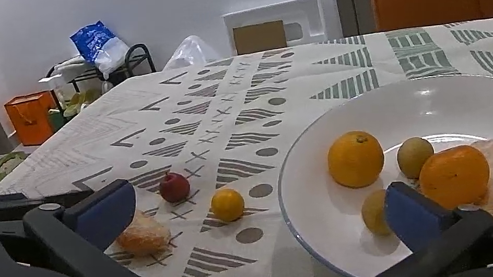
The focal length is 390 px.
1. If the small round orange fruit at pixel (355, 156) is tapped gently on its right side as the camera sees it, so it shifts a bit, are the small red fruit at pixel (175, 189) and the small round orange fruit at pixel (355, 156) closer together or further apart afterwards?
closer together
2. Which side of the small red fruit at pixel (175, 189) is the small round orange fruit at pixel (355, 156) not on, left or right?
left
